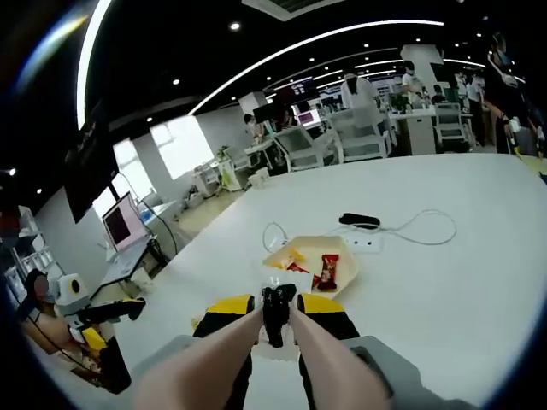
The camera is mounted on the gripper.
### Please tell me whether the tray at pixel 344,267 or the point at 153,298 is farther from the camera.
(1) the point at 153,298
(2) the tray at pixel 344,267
(1)

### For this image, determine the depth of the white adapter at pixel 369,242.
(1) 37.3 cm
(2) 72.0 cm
(1)

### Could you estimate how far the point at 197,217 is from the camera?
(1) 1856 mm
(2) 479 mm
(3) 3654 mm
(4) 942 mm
(3)

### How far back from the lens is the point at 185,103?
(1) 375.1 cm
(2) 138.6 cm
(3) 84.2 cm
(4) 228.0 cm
(1)

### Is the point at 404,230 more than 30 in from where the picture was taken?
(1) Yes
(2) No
(2)

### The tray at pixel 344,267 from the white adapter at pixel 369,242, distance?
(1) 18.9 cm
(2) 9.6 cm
(2)

